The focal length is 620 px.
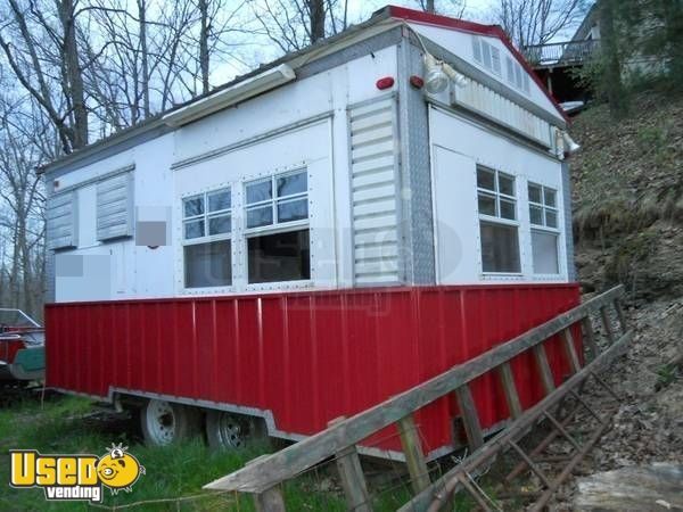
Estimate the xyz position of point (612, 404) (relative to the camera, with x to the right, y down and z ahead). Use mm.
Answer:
(2589, 1416, 5883)

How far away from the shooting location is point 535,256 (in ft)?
20.9

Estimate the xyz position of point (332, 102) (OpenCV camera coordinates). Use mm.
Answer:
(-68, -1218, 4906)

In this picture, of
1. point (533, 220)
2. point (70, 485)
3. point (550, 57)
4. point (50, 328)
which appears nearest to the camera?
point (70, 485)

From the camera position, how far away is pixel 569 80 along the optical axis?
2542 centimetres

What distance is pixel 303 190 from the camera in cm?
511

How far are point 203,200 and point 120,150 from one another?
6.43ft

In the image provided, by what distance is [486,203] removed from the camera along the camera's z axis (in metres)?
5.48

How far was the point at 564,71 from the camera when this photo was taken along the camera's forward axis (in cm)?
2508

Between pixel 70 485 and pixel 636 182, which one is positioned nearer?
pixel 70 485

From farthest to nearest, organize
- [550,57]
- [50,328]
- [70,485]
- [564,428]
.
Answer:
[550,57], [50,328], [564,428], [70,485]

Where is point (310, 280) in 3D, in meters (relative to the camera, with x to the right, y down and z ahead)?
(-0.25, 0.20, 5.00)

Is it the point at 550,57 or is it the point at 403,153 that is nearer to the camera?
the point at 403,153

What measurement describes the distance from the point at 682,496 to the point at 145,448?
4.56 metres

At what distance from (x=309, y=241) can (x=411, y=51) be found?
1664 millimetres

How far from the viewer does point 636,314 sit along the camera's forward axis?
8.14 m

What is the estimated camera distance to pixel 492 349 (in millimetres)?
4742

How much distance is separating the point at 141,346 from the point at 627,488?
4.76 meters

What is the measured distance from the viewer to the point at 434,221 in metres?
4.64

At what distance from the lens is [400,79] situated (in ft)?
14.7

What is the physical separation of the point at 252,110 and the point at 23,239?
89.2ft

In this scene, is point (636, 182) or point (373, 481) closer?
point (373, 481)

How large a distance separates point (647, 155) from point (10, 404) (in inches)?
502
